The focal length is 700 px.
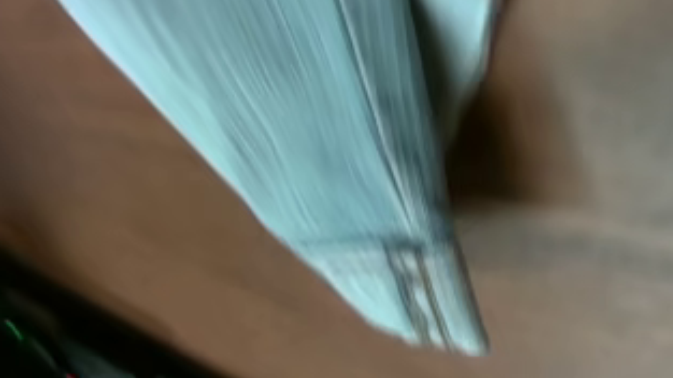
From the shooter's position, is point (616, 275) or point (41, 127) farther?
point (41, 127)

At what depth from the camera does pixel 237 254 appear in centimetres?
32.9

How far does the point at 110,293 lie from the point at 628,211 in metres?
0.345

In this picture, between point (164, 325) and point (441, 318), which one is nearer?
point (441, 318)

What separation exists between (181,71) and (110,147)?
0.529ft

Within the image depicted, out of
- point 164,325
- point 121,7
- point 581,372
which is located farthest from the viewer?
point 164,325

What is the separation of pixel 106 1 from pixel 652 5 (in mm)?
140

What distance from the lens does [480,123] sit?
20.3 cm

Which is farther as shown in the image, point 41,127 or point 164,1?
point 41,127

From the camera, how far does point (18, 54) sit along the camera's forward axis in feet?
1.160

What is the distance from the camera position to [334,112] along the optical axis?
0.629 ft

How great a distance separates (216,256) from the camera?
34.3cm

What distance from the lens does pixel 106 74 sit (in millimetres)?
315

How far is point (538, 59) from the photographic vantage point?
0.591ft

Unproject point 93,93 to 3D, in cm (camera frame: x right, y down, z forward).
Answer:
(-10.7, -4.3, 33.0)

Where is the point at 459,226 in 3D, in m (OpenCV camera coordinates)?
(0.042, 0.013, 0.232)

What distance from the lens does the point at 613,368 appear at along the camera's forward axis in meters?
0.221

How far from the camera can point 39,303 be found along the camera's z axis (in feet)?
1.570

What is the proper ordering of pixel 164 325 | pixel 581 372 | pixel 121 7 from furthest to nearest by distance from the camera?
1. pixel 164 325
2. pixel 581 372
3. pixel 121 7

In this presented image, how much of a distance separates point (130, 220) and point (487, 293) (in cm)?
20.9

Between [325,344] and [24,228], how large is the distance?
0.814ft

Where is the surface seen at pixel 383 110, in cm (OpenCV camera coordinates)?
(1.3, -2.1, 18.6)

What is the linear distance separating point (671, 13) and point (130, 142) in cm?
25.0
